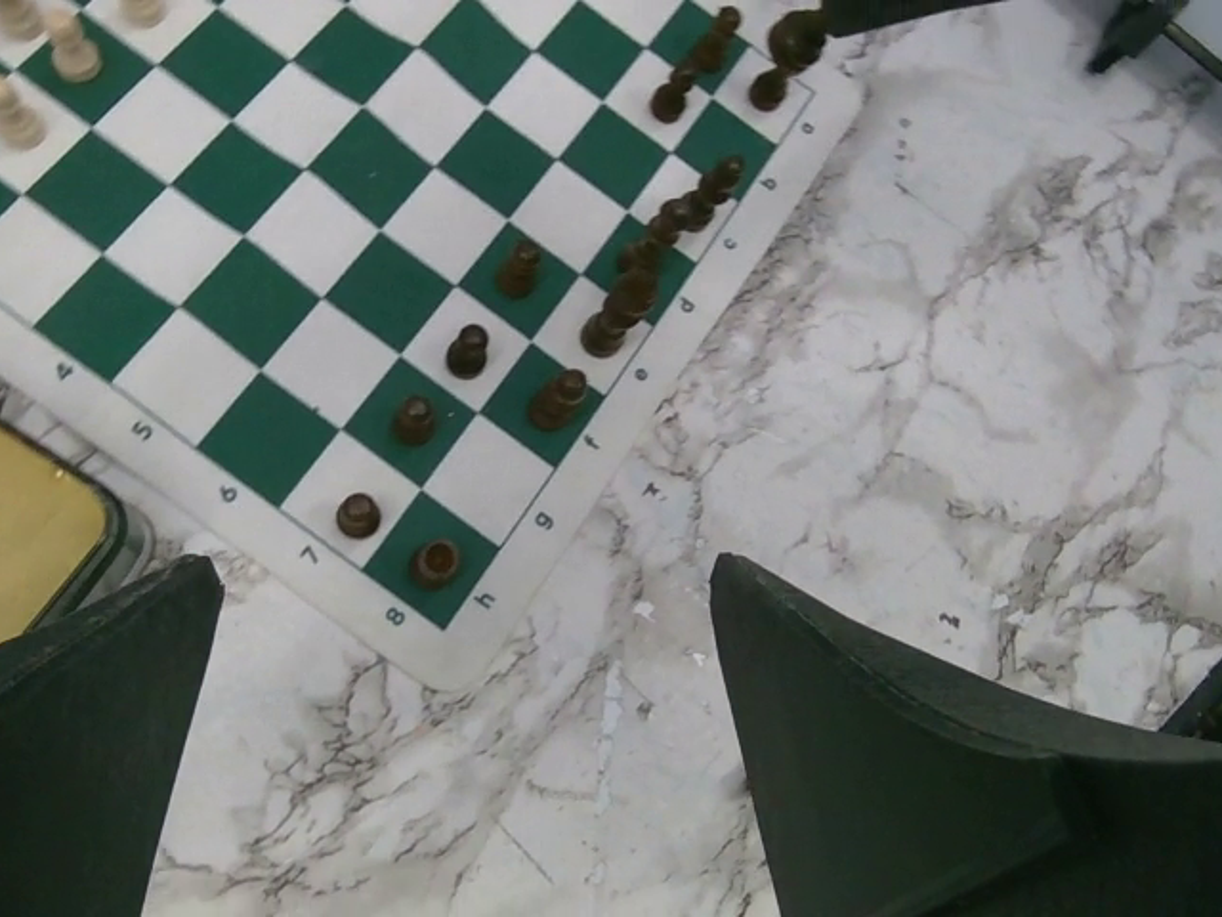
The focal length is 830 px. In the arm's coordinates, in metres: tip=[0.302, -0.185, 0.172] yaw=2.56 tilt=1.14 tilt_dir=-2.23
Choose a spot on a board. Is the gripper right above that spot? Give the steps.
Board: pixel (216, 272)
Going straight down, the gripper lands at: (403, 633)
Gap right in the picture ≈ -0.075 m
Gap up in the picture ≈ 0.132 m
Picture right, in the arm's axes = (cos(yaw), sin(yaw)) = (cos(2.56), sin(2.56)) = (-0.836, 0.549)
Picture up, in the arm's axes = (-sin(yaw), cos(yaw)) = (-0.549, -0.836)
Move = gap right · picture right + gap up · picture up = -0.075 · (-0.836, 0.549) + 0.132 · (-0.549, -0.836) = (-0.010, -0.152) m
New position = tip + move = (0.302, -0.185) + (-0.010, -0.152) = (0.292, -0.337) m
Distance to move = √((-0.010)² + (-0.152)²) = 0.152 m
Lined up (within 0.02 m)? 0.152 ≥ 0.02, so no
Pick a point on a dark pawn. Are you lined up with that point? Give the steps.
Dark pawn: pixel (468, 348)
Going straight down, the gripper lands at: (403, 633)
Gap right in the picture ≈ 0.019 m
Gap up in the picture ≈ 0.100 m
Picture right, in the arm's axes = (cos(yaw), sin(yaw)) = (cos(2.56), sin(2.56)) = (-0.836, 0.549)
Picture up, in the arm's axes = (-sin(yaw), cos(yaw)) = (-0.549, -0.836)
Move = gap right · picture right + gap up · picture up = 0.019 · (-0.836, 0.549) + 0.100 · (-0.549, -0.836) = (-0.071, -0.073) m
New position = tip + move = (0.302, -0.185) + (-0.071, -0.073) = (0.231, -0.258) m
Distance to move = √((-0.071)² + (-0.073)²) = 0.102 m
Lined up (within 0.02 m)? 0.102 ≥ 0.02, so no
